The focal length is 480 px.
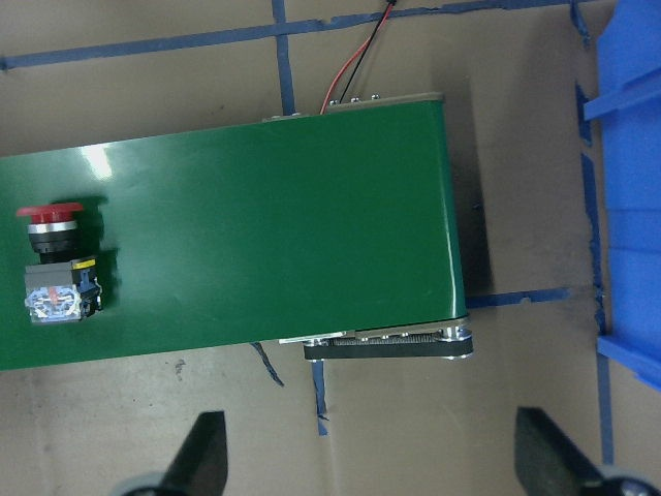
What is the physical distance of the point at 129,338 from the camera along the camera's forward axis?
0.340m

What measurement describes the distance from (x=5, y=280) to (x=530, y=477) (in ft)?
1.181

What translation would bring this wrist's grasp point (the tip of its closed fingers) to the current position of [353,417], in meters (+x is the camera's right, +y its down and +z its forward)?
(0.006, 0.089, 0.253)

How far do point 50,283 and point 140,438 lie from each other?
0.577 feet

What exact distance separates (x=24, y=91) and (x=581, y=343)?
0.514 metres

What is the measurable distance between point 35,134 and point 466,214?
367mm

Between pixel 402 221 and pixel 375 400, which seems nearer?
pixel 402 221

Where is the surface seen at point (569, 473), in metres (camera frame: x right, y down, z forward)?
(0.055, 0.053, 0.112)

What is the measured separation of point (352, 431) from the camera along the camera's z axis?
414 mm

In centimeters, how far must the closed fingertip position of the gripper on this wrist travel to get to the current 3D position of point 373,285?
17.6

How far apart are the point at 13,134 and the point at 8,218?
10.5 centimetres

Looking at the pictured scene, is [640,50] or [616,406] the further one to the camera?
[616,406]

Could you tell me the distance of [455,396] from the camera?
0.410 metres

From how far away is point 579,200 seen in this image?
0.396 m

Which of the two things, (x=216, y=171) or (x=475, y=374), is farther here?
(x=475, y=374)

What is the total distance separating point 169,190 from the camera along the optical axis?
334 millimetres

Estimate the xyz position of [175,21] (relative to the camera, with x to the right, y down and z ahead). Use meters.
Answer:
(-0.129, -0.186, 0.394)

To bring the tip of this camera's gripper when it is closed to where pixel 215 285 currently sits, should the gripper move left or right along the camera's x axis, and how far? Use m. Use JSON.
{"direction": "left", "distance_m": 0.094}

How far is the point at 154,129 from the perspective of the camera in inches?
15.75

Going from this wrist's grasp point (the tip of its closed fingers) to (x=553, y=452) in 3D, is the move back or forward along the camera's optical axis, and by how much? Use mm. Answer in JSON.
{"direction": "back", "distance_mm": 40}

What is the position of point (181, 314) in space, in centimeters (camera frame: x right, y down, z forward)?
(-10.7, 4.7, 33.8)

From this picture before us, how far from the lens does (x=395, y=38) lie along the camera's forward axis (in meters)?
0.390

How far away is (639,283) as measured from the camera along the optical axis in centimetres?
35.3

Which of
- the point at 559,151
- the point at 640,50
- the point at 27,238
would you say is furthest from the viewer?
the point at 559,151

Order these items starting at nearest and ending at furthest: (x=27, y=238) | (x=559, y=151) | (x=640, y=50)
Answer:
(x=640, y=50)
(x=27, y=238)
(x=559, y=151)

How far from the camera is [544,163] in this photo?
39.4cm

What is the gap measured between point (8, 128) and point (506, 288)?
1.442 feet
